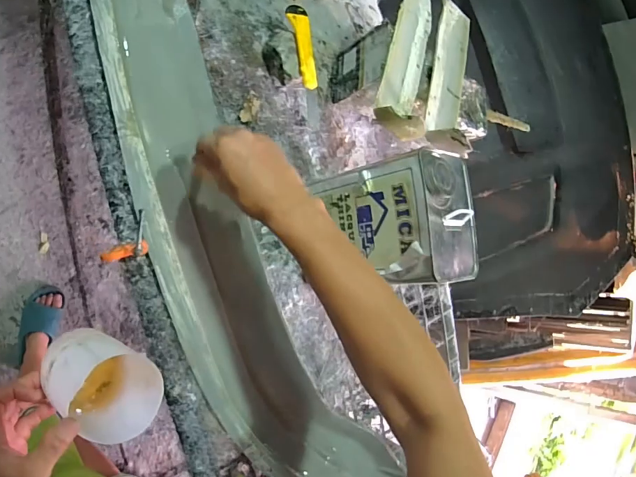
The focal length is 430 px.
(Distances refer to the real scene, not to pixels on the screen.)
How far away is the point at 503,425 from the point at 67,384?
2947 mm

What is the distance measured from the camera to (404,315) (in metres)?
0.351

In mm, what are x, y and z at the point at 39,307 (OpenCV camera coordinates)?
(-788, 191, 1021)

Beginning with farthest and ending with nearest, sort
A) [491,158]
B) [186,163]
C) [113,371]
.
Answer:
[491,158] > [186,163] > [113,371]

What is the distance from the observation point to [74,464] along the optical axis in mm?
570

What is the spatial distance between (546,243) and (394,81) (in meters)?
1.113

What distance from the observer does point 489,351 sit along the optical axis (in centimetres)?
167.5

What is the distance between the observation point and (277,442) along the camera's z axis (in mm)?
554

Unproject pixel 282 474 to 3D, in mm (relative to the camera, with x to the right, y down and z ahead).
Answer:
(-35, 330, 539)

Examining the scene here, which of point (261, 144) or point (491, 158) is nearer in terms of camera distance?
point (261, 144)

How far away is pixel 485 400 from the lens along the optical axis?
101.65 inches

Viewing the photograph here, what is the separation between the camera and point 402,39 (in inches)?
23.67

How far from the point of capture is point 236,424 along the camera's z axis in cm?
54.2

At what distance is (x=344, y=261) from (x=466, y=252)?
22.6 cm

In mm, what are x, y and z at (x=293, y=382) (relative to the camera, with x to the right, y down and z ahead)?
(-29, 195, 563)

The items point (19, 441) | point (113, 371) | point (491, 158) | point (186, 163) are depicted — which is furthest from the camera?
point (491, 158)

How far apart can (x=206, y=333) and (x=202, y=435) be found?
0.501 feet

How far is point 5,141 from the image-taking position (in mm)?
1001

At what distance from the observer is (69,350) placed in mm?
288

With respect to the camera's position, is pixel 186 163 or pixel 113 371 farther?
pixel 186 163

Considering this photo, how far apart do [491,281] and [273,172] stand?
1334 mm

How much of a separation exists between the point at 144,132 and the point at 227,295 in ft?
0.779

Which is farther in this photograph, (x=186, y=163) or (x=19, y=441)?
(x=186, y=163)
